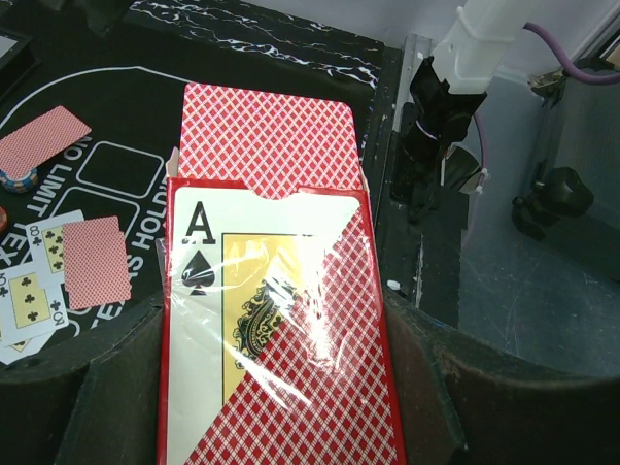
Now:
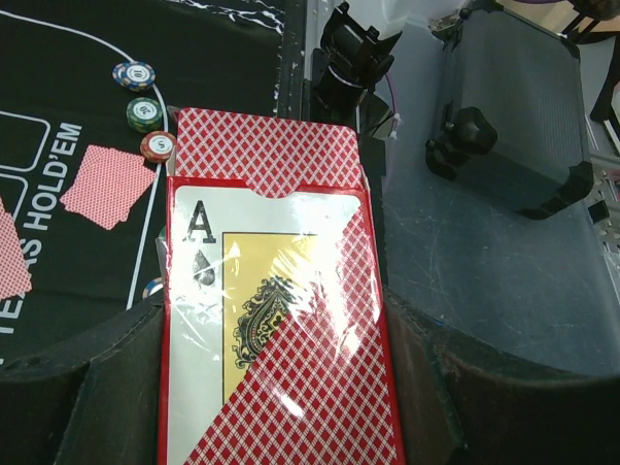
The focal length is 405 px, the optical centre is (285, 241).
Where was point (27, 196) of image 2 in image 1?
[137, 219]
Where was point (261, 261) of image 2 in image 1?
moved
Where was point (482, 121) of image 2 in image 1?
[577, 182]
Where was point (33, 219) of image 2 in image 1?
[139, 238]
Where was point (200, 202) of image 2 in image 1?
moved
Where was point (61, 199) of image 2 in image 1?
[164, 224]
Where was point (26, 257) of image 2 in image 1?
[130, 270]
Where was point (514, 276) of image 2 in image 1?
[608, 352]
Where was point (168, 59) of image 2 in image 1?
hidden
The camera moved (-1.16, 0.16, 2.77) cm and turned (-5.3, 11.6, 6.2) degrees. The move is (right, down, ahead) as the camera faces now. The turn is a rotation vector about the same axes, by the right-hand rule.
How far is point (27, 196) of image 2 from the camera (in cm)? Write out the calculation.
In image 1: (137, 219)
Lens distortion: small
Corrected for the turn = (137, 219) rotated by (5.3, -11.6, -6.2) degrees = (30, 200)
Disparity in y = 200 - 196 = 4 px, too small to triangulate
Depth by eye ~ 41.5 cm
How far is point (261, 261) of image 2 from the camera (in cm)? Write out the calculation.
In image 1: it moved, so can't triangulate
Depth by eye ~ 11.8 cm
